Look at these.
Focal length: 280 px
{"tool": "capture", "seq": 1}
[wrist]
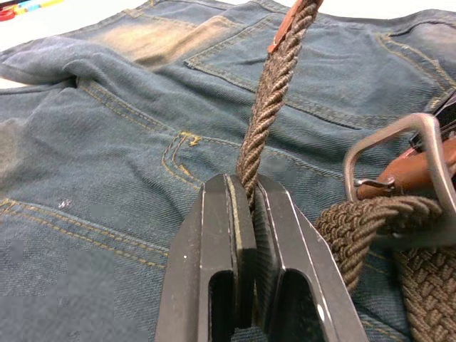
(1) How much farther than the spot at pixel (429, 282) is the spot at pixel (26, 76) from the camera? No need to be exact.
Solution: 8 inches
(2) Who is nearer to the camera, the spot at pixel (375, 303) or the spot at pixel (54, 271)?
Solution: the spot at pixel (375, 303)
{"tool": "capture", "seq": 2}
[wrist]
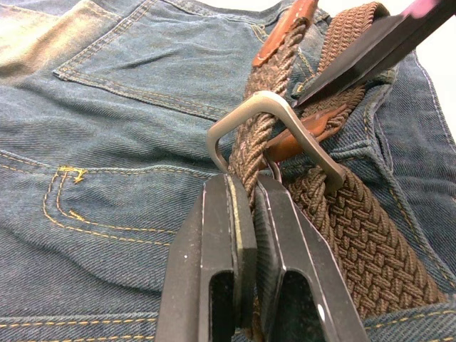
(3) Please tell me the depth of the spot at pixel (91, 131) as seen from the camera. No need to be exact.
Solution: 7 inches
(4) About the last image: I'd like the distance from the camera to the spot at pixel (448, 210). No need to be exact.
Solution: 5 inches
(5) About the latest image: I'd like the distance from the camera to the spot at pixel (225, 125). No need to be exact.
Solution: 4 inches
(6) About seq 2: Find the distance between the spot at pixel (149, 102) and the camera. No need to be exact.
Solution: 8 inches
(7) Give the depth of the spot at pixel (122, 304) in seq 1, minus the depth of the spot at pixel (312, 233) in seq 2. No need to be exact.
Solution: 2 inches
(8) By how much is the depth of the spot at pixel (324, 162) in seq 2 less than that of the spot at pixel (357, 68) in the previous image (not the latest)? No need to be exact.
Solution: 6 inches
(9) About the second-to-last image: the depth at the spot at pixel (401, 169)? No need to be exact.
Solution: 4 inches
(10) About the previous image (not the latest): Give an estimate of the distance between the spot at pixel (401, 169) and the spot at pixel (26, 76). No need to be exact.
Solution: 14 inches
